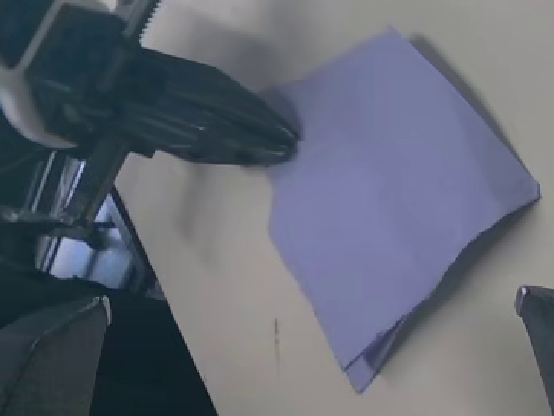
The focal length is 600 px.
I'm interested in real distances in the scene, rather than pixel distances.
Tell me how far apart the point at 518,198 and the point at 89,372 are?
9.8 centimetres

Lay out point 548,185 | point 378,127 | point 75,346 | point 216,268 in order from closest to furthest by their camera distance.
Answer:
point 75,346, point 548,185, point 378,127, point 216,268

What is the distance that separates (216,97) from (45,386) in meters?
0.152

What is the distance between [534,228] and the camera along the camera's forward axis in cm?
13.2

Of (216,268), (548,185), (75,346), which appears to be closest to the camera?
(75,346)

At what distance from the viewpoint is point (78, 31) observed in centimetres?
21.2

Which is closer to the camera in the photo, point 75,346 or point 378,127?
point 75,346

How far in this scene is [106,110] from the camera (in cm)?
22.1

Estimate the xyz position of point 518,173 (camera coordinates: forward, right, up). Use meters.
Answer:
(0.137, 0.055, 0.008)

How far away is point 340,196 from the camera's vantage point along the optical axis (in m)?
0.181

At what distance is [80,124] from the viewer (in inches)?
8.84

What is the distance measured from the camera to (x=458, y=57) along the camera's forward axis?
0.163 meters

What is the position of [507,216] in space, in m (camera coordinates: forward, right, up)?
(0.136, 0.052, -0.002)

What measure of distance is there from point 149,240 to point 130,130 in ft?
0.250

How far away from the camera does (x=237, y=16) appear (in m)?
0.273

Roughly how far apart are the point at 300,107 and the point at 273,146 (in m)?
0.018

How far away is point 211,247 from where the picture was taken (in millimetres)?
240

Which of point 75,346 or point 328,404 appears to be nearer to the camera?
point 75,346

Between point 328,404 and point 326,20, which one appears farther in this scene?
point 326,20

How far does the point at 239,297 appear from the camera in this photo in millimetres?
217

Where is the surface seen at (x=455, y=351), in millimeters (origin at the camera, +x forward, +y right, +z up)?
(139, 42, -34)

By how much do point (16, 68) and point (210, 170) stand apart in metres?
0.085

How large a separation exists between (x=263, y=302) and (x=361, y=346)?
0.175ft
